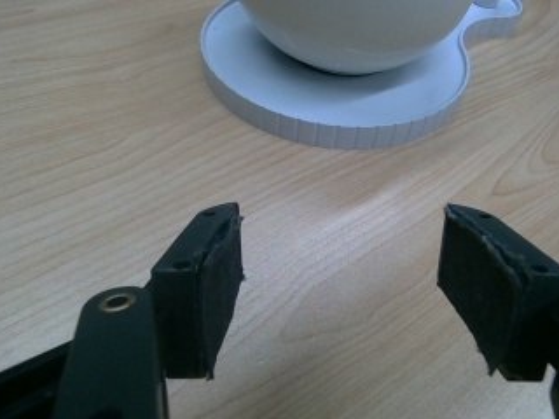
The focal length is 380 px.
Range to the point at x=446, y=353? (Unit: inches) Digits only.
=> 5.4
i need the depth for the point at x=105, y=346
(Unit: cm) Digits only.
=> 5.9
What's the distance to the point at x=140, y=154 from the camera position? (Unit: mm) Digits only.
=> 192
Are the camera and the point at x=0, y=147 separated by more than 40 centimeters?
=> No.
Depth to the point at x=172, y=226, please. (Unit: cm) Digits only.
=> 16.8
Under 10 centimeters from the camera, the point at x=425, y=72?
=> No.
